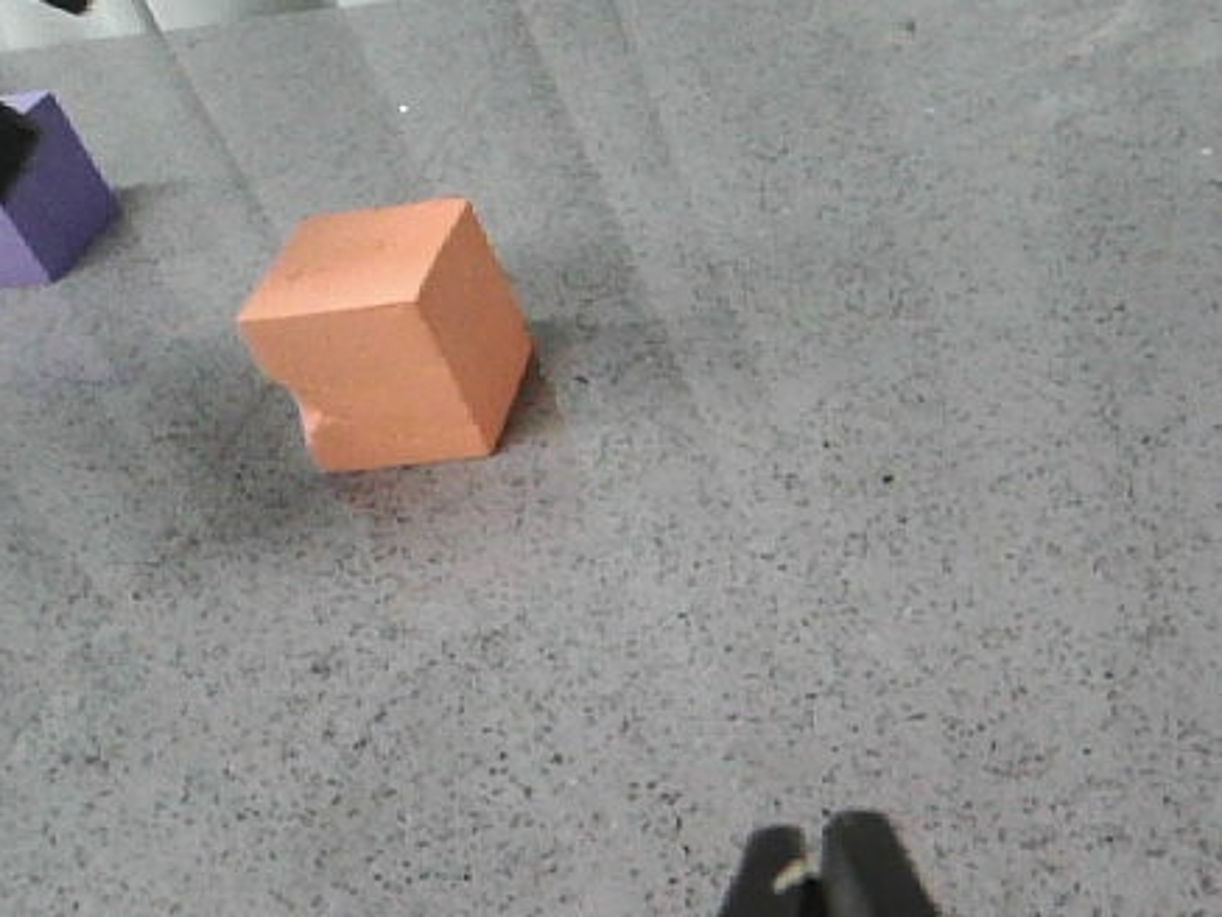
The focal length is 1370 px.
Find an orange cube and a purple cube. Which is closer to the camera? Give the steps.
Orange cube: pixel (384, 317), depth ≈ 40.8 cm
Purple cube: pixel (18, 244), depth ≈ 58.5 cm
Comparison: 40.8 < 58.5
Answer: orange cube
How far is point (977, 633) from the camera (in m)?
0.350
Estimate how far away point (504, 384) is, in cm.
45.8
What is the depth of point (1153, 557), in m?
0.357
